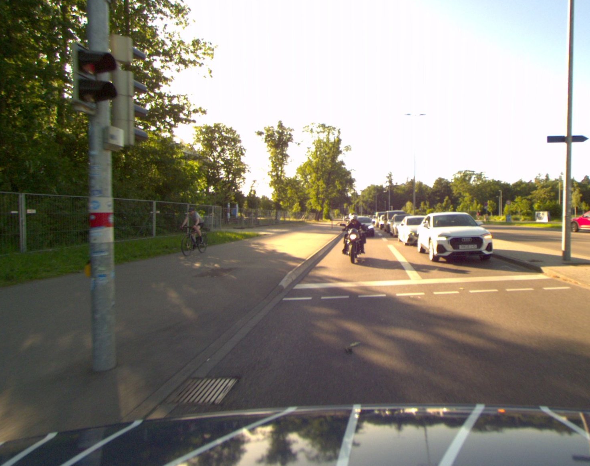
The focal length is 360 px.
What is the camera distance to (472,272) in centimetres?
910

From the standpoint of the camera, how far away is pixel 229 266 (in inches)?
445

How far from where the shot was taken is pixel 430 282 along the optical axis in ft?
26.9

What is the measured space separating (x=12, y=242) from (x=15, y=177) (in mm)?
2229

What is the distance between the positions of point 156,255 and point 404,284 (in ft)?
29.5

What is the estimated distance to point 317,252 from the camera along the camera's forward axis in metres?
14.9

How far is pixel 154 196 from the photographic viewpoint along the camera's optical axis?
21514 millimetres

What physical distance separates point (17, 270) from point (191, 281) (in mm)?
4029

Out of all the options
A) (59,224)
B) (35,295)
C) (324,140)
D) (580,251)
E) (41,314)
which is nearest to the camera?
(41,314)

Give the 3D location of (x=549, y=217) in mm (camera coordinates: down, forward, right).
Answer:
(-2034, 44082, 34611)

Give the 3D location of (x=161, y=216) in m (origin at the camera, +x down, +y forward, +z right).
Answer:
(-1.04, 23.40, -7.62)

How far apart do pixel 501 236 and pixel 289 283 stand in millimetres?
18606

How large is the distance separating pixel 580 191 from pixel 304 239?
72087mm

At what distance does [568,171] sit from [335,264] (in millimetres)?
7454

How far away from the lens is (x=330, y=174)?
251 ft

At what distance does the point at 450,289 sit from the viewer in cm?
727

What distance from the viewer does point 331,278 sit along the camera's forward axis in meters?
9.90

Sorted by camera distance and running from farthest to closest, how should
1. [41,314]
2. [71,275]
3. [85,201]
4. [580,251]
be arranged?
[85,201] → [580,251] → [71,275] → [41,314]

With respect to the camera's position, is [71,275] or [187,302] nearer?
[187,302]

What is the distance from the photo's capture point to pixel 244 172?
265 feet

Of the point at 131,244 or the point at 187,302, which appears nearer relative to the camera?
the point at 187,302

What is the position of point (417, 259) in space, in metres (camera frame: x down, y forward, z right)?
(0.92, 12.22, 4.37)

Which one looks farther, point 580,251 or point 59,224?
point 59,224
